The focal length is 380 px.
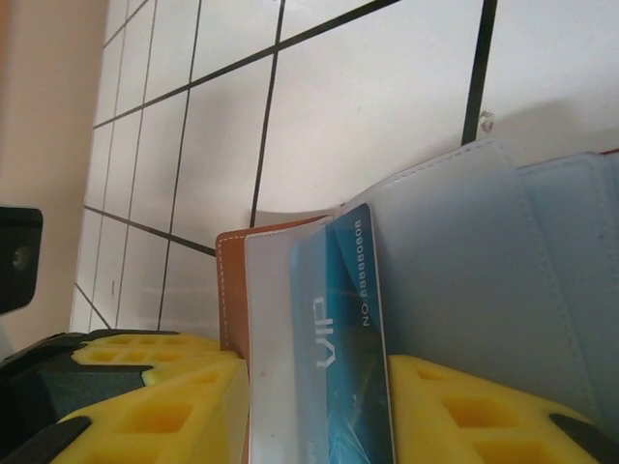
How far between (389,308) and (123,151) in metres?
0.344

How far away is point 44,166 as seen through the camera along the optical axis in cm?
49.4

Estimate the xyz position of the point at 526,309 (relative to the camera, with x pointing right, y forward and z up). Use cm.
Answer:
(4.5, 7.8, -1.5)

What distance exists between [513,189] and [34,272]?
0.607 feet

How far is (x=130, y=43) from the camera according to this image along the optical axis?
1.227 feet

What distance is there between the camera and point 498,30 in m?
0.095

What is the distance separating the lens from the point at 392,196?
0.327 ft

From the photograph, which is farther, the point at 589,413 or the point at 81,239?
the point at 81,239

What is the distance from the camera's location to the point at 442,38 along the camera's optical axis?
0.108 m

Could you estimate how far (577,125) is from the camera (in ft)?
0.265

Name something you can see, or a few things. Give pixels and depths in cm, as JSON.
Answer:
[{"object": "blue card", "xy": [347, 329], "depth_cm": 9.9}]

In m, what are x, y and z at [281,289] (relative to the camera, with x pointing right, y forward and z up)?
(-0.010, 0.139, -0.019)

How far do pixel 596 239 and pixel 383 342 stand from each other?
0.158ft

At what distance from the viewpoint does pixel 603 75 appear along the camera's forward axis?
0.078m

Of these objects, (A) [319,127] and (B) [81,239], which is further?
(B) [81,239]

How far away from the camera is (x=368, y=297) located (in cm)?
9.4

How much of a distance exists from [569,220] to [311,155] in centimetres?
9.2

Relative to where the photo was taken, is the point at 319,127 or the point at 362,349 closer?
the point at 362,349
